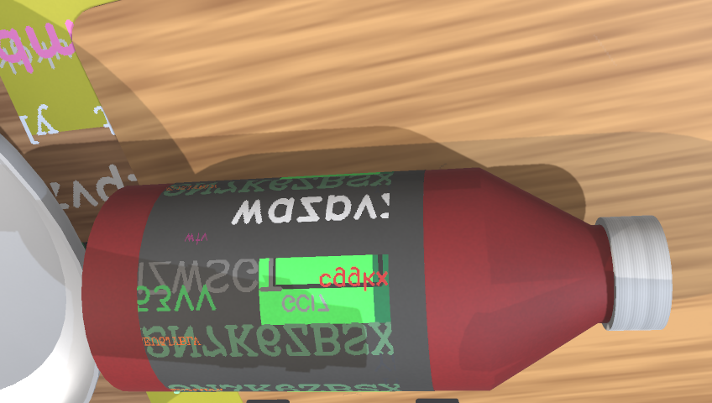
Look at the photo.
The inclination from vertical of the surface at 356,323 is 71 deg.
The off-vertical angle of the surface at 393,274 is 51 deg.
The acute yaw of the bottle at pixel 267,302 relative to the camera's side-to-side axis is 7 deg.
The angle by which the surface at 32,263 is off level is 0 deg.
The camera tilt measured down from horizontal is 58 deg.
